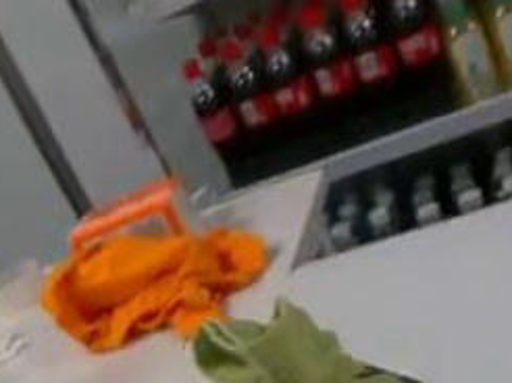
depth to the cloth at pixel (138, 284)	0.736 m.
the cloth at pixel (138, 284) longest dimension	0.240 m.
